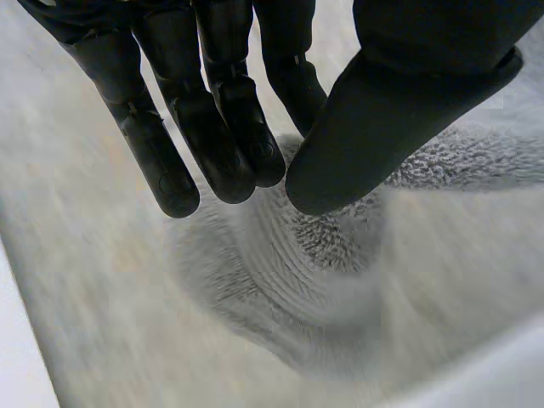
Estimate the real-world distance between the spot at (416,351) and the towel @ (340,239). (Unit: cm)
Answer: 22.7 cm.
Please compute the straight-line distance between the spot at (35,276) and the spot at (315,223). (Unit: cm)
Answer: 48.2 cm.
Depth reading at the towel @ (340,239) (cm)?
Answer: 58.7 cm.
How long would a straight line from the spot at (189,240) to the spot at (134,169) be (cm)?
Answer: 16.0 cm.
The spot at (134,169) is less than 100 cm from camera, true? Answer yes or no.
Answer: Yes.
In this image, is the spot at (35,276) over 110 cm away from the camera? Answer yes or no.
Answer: No.
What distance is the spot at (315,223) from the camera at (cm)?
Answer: 59.0 cm.
